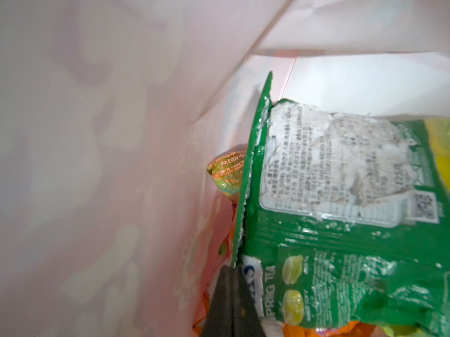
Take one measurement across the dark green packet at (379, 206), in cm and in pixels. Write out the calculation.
Real size ≈ 9.0 cm
Endpoints: (363, 322), (392, 121)
Size in pixels = √((392 − 363)² + (322 − 121)²) = 203 px
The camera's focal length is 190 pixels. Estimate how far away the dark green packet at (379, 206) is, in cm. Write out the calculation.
Depth = focal length × real size / size in pixels = 190 × 9.0 / 203 = 8.4 cm
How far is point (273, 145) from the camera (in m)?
0.096
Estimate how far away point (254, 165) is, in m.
0.095
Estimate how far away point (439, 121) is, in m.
0.094
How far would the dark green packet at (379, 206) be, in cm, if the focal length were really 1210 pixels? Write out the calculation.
Depth = focal length × real size / size in pixels = 1210 × 9.0 / 203 = 53.6 cm
